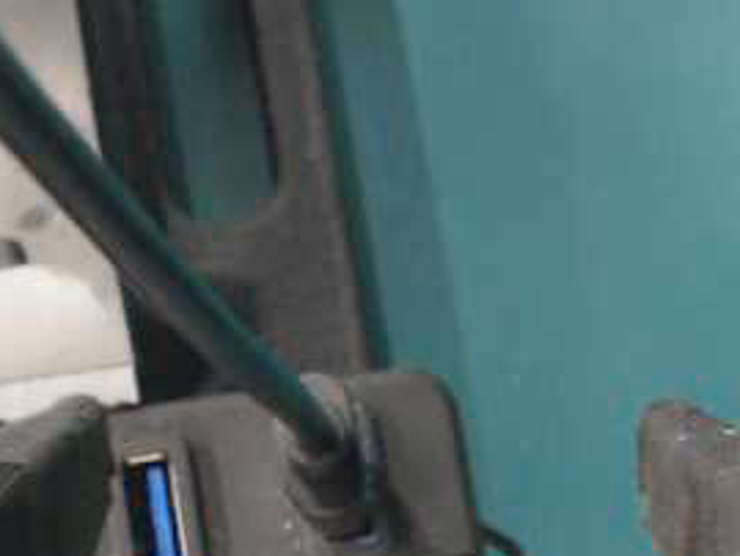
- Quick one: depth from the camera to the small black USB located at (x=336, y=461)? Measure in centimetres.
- approx. 16.5 cm
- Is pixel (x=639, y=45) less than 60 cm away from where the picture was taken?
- yes
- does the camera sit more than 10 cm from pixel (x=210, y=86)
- yes
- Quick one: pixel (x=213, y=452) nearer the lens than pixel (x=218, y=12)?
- yes
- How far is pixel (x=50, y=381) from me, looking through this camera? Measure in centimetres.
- approx. 19.6 cm
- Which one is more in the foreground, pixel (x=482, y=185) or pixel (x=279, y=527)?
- pixel (x=279, y=527)
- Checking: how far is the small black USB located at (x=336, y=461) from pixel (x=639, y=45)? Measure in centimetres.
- approx. 12.4 cm
